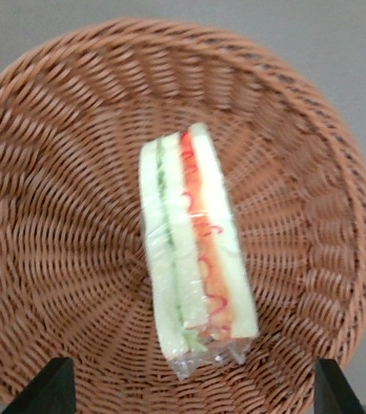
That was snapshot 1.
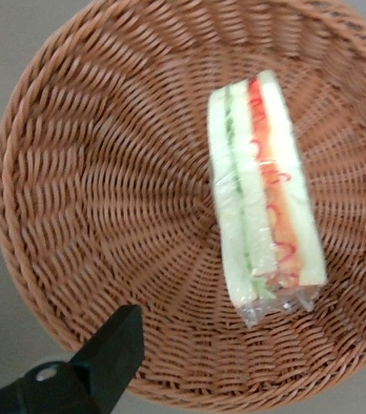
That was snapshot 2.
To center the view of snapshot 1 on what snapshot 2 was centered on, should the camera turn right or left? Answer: left
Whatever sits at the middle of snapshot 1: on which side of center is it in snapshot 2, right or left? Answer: right
